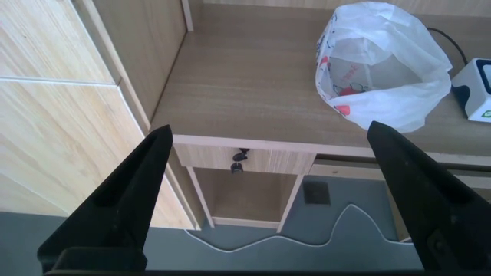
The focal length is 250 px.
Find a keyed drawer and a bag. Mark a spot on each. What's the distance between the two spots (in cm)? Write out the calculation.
Keyed drawer: pixel (242, 159), depth ≈ 49.8 cm
Bag: pixel (380, 65), depth ≈ 56.9 cm
Offset in the image plane ≈ 37.7 cm
Depth offset = 56.9 − 49.8 = 7.1 cm
Straight-line distance = √(offset in the image plane² + depth offset²) = √(37.7² + 7.1²) = 38.4 cm
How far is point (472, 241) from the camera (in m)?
0.070
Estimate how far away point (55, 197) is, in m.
0.811
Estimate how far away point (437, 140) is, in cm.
46.6
